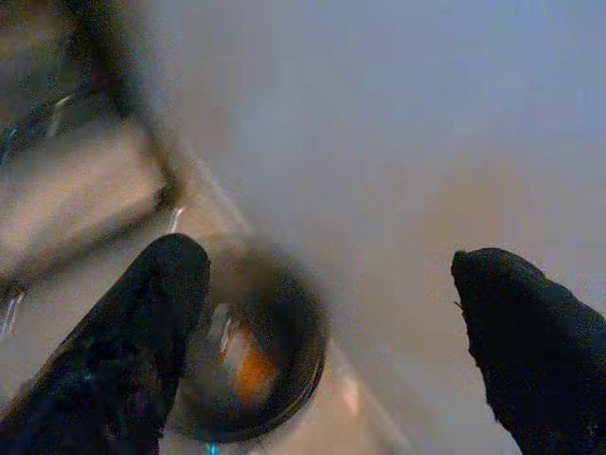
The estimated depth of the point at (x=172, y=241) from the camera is 9cm.
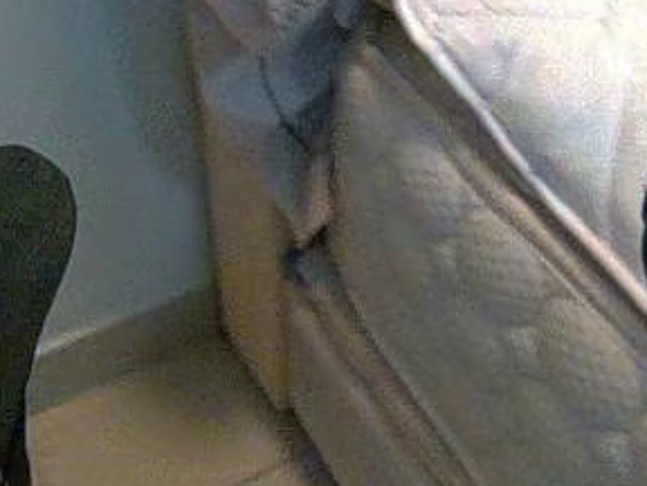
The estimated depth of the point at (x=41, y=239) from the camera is 9cm.
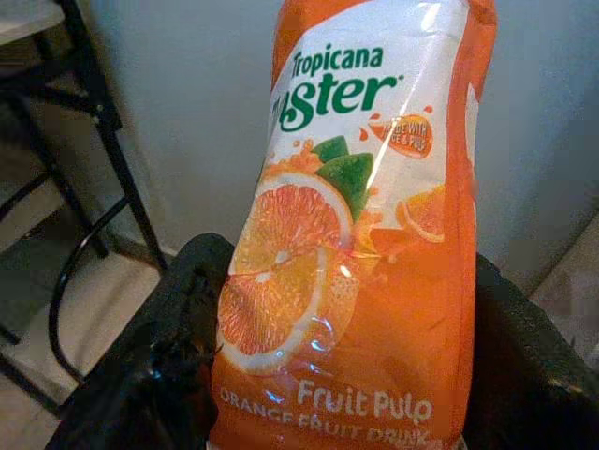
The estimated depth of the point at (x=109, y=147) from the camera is 68cm.
